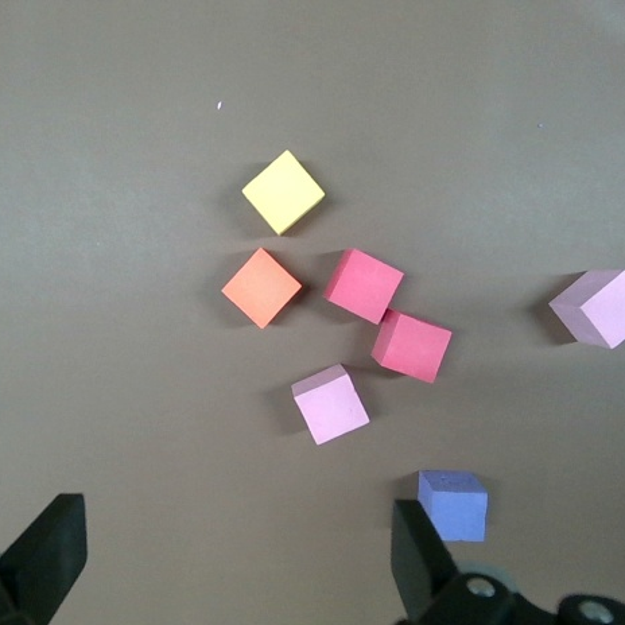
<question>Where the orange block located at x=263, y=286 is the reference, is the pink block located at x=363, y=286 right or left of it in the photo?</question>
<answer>Right</answer>
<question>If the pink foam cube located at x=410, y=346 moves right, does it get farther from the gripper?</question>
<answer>Yep</answer>
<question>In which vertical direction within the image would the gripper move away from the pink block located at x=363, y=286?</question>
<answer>Down</answer>
